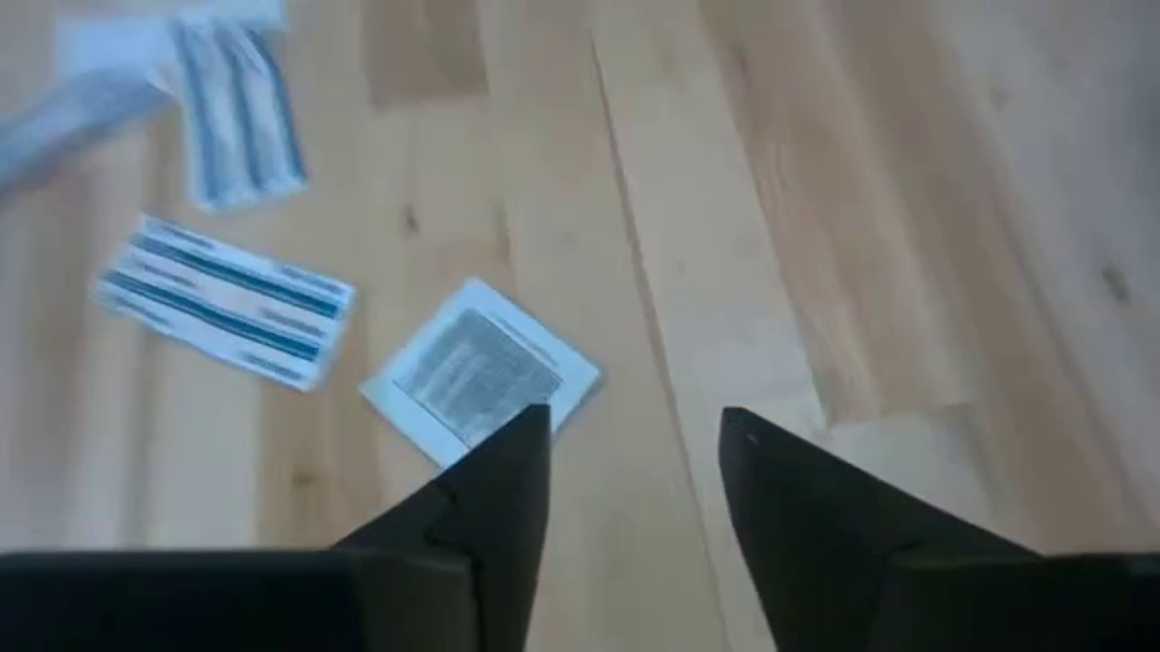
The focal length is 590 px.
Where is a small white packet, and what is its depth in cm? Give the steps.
Pixel: (484, 364)
Endpoints: (422, 450), (535, 323)
Size in pixels = √((535 − 422)² + (450 − 323)²) = 170 px
Real size ≈ 5.1 cm
Depth = focal length × real size ÷ size in pixels = 590 × 5.1 ÷ 170 = 17.7 cm
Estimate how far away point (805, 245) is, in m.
0.187
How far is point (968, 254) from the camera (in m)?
0.183
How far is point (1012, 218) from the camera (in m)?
0.185
